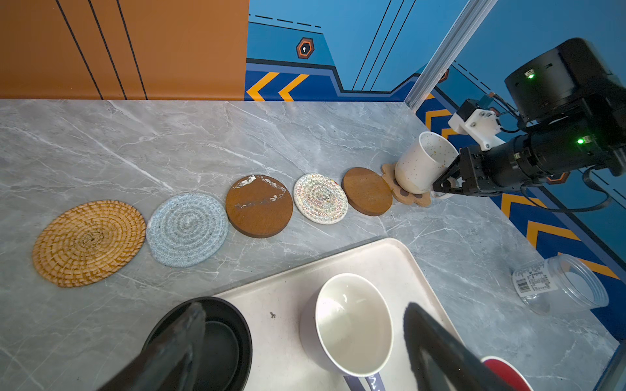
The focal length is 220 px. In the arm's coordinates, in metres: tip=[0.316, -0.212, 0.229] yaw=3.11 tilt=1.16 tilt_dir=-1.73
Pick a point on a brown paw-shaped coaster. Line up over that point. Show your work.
Brown paw-shaped coaster: pixel (411, 200)
Spot straight below the gripper: (250, 358)
Offset right in the picture ~ 0.305 m
Offset up in the picture ~ 0.263 m
Picture right, in the arm's axes = (cos(yaw), sin(yaw)) = (cos(3.11), sin(3.11)) = (-1.000, 0.032)
Picture up, in the arm's axes = (-sin(yaw), cos(yaw)) = (-0.032, -1.000)
Move = offset right * picture right + offset up * picture up = 0.305 * (-1.000, 0.032) + 0.263 * (-0.032, -1.000) = (-0.313, -0.253) m
Target = tip + move = (0.316, -0.212) + (-0.313, -0.253) = (0.003, -0.465) m
Distance to move = sqrt((-0.313)**2 + (-0.253)**2) = 0.402 m
Lined up before moving (within 0.02 m)? 0.402 >= 0.02, so no
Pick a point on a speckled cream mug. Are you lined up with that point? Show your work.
Speckled cream mug: pixel (421, 165)
Spot straight below the gripper: (250, 358)
Offset right in the picture ~ 0.269 m
Offset up in the picture ~ 0.274 m
Picture right, in the arm's axes = (cos(yaw), sin(yaw)) = (cos(3.11), sin(3.11)) = (-1.000, 0.032)
Picture up, in the arm's axes = (-sin(yaw), cos(yaw)) = (-0.032, -1.000)
Move = offset right * picture right + offset up * picture up = 0.269 * (-1.000, 0.032) + 0.274 * (-0.032, -1.000) = (-0.278, -0.265) m
Target = tip + move = (0.316, -0.212) + (-0.278, -0.265) = (0.038, -0.477) m
Distance to move = sqrt((-0.278)**2 + (-0.265)**2) = 0.384 m
Lined up (within 0.02 m)? 0.384 >= 0.02, so no
